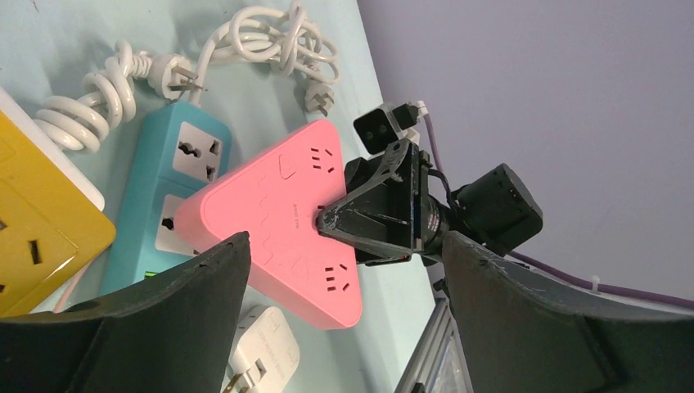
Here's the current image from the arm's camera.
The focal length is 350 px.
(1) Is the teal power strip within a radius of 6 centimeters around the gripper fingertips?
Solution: No.
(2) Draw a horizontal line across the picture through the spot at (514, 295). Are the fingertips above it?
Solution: Yes.
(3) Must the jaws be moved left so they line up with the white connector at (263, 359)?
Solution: Yes.
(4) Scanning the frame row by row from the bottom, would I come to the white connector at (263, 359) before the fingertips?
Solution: Yes.
